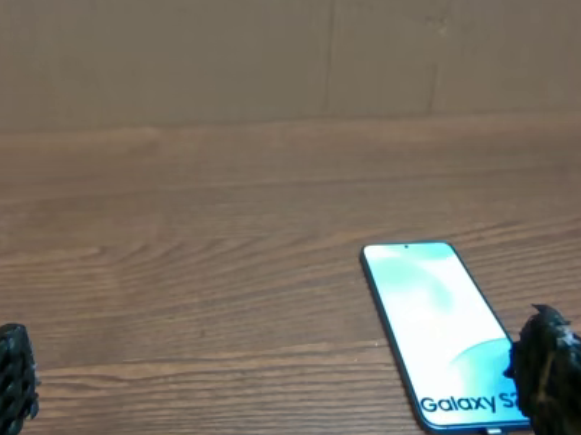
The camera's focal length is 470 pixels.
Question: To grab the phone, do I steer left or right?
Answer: right

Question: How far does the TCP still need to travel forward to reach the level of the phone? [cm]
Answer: 15.9 cm

